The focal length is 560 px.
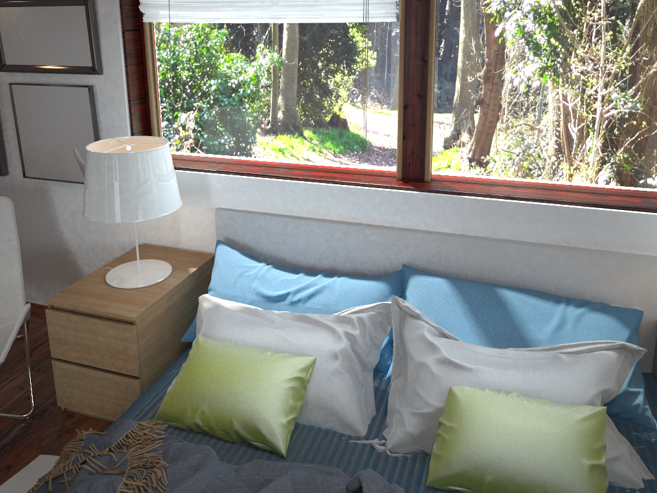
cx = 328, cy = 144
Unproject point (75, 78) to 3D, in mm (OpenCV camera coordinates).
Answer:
(-1241, -325, 2746)

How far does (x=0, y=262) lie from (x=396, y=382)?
1.92 m

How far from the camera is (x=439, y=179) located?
2.41 m

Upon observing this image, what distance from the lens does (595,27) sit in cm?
209

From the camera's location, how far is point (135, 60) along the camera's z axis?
270cm

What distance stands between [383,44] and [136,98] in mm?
1241

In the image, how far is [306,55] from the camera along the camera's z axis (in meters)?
2.48

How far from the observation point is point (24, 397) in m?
2.45

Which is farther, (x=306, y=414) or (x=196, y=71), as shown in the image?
(x=196, y=71)

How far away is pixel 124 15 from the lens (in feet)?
8.56

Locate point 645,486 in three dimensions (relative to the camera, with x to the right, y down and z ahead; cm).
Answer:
(90, 97, 159)

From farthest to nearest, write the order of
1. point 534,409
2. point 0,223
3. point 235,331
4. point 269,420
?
point 0,223 → point 235,331 → point 269,420 → point 534,409

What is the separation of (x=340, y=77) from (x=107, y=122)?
1.18 m

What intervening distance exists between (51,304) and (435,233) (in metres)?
1.57

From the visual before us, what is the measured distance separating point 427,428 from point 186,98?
5.90ft

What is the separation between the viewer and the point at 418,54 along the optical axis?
7.60 feet

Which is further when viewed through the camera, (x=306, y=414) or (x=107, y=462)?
(x=306, y=414)

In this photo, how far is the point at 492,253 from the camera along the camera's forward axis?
2.22m

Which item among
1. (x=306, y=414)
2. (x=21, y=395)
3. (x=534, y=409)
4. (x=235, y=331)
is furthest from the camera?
(x=21, y=395)

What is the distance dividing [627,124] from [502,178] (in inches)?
19.9

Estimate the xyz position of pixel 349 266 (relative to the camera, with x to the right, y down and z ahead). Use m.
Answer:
(0.09, 0.53, 2.44)

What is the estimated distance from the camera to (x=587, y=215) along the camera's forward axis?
2108 mm

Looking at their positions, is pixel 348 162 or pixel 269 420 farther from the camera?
pixel 348 162
